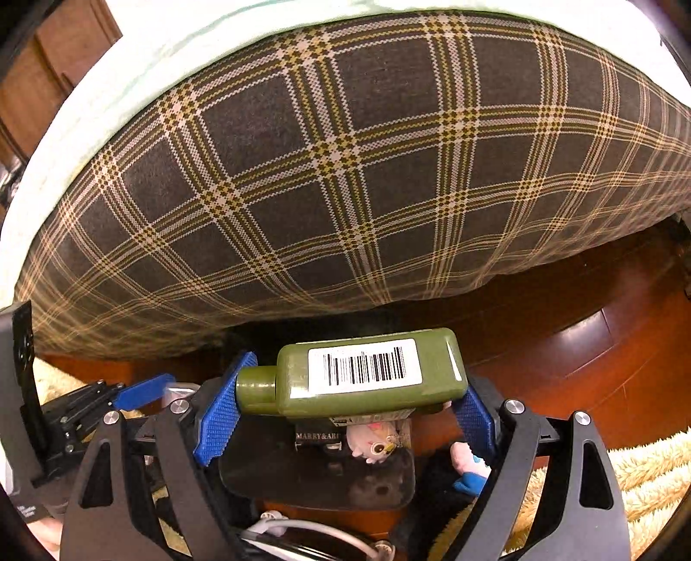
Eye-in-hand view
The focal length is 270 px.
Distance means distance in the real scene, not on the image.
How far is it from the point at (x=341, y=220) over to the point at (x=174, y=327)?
14.4 cm
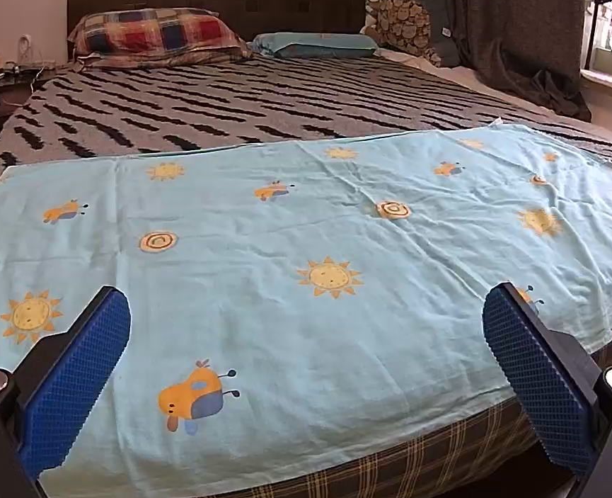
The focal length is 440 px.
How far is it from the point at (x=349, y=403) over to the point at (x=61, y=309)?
26.1 cm
